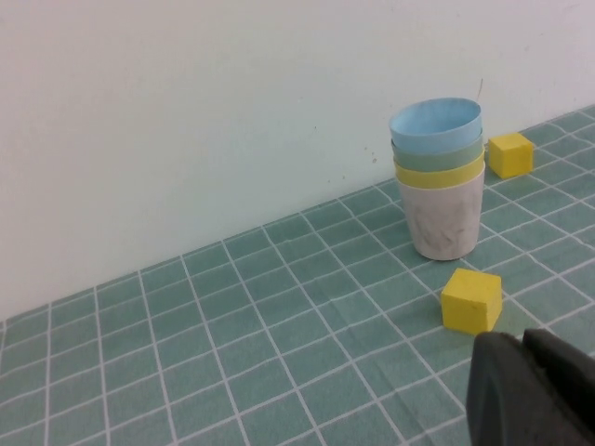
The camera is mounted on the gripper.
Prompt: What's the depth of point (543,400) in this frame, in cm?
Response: approx. 8.6 cm

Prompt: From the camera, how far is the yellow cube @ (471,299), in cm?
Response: approx. 43.1 cm

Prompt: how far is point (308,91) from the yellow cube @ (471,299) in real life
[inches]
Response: approx. 11.7 in

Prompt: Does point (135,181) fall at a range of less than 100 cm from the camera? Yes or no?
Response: yes

